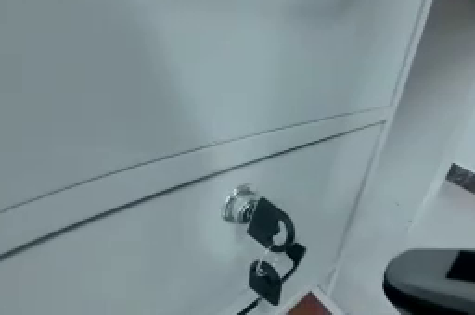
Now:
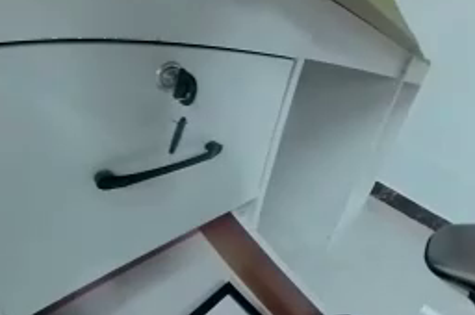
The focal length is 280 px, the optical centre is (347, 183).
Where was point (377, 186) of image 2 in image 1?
[453, 168]
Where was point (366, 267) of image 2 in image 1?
hidden
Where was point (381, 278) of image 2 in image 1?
hidden
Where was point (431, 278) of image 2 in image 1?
out of view
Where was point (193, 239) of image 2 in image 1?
hidden
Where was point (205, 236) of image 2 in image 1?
hidden
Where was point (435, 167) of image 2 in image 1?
out of view
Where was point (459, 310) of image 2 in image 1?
out of view
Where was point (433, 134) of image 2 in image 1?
out of view
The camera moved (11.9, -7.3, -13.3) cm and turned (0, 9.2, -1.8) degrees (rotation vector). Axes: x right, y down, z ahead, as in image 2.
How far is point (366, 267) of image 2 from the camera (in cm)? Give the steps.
Same point in image 1: hidden, so can't triangulate
Estimated depth: about 102.9 cm
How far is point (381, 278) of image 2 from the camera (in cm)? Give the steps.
Same point in image 1: hidden, so can't triangulate
Estimated depth: about 100.8 cm
